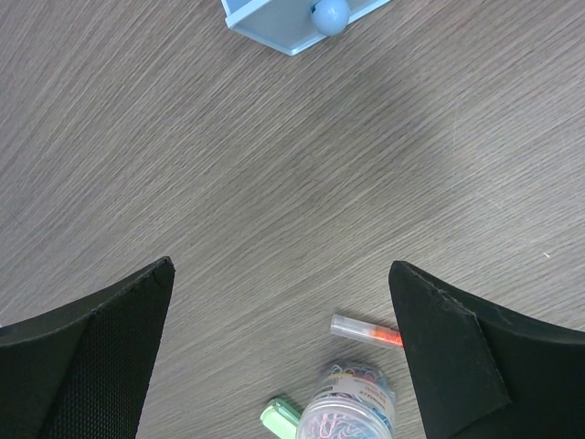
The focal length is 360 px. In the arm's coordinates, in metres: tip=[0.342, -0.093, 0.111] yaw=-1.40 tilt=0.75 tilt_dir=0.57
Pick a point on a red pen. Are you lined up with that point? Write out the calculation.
Red pen: pixel (366, 331)
Where the gripper would land if it went straight down: (335, 221)
Gap right in the image ≈ 0.024 m
Gap up in the image ≈ -0.073 m
Image right, in the arm's axes = (cos(yaw), sin(yaw)) = (cos(-1.40), sin(-1.40)) = (0.170, -0.985)
Image up, in the arm's axes = (-sin(yaw), cos(yaw)) = (0.985, 0.170)
Move = gap right × image right + gap up × image up = 0.024 × (0.170, -0.985) + (-0.073) × (0.985, 0.170) = (-0.068, -0.036) m
New position = tip + move = (0.342, -0.093) + (-0.068, -0.036) = (0.274, -0.129) m
Distance to move = √((-0.068)² + (-0.036)²) = 0.077 m
Lined up (within 0.02 m)? 0.077 ≥ 0.02, so no
